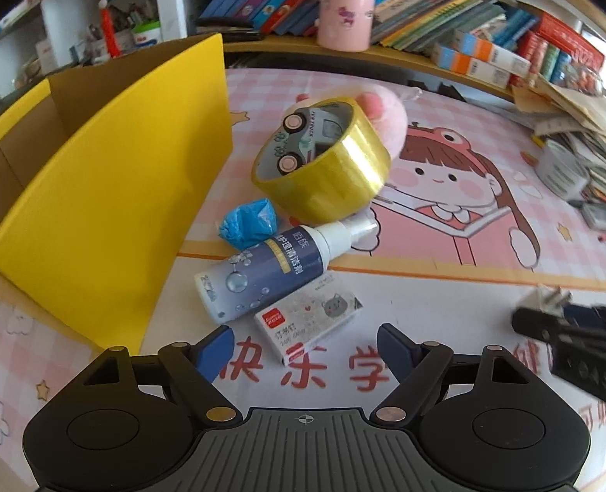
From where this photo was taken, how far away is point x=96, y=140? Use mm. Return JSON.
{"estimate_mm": 94}

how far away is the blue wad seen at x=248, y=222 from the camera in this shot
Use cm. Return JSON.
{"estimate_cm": 16.2}

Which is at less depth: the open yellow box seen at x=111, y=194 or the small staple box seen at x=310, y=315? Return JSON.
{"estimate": "open yellow box"}

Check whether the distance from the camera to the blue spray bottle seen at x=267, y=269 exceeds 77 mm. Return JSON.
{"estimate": true}

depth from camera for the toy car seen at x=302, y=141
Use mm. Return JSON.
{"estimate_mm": 166}

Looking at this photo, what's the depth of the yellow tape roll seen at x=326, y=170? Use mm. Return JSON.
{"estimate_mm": 151}

